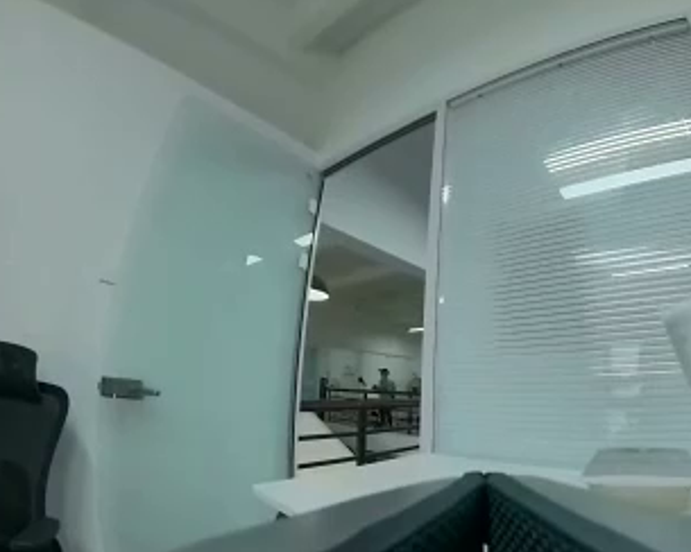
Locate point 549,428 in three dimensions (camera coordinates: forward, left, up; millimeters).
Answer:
(771, -537, -433)

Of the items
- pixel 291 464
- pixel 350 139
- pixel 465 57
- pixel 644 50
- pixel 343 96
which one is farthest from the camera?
pixel 343 96

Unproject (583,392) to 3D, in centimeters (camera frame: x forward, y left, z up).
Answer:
(72.2, -61.1, -31.7)

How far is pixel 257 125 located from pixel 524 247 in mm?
1579

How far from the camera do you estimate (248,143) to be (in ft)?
6.098

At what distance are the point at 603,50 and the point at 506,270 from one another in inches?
37.20

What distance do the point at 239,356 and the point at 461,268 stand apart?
1.137 m

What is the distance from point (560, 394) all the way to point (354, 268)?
338.0 cm

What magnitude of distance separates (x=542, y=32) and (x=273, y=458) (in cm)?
234.9

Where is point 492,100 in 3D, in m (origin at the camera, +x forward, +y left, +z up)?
(1.265, -0.561, 0.755)

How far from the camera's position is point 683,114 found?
647 millimetres

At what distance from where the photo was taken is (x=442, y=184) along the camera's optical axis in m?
1.335

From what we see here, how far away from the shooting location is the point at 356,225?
2456 millimetres

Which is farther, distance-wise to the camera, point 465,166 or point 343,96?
point 343,96

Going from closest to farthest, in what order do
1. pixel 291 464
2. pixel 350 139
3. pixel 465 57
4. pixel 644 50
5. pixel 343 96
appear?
pixel 644 50 < pixel 465 57 < pixel 291 464 < pixel 350 139 < pixel 343 96

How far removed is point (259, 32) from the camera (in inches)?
84.52

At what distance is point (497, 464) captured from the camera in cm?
81.6

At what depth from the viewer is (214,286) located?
167.3 cm

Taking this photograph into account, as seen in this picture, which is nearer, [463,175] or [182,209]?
[463,175]

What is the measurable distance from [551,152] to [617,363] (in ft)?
2.436

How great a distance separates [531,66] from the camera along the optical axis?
1.119 meters

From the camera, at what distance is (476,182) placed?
3.964ft

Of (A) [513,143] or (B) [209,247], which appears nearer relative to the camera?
(A) [513,143]
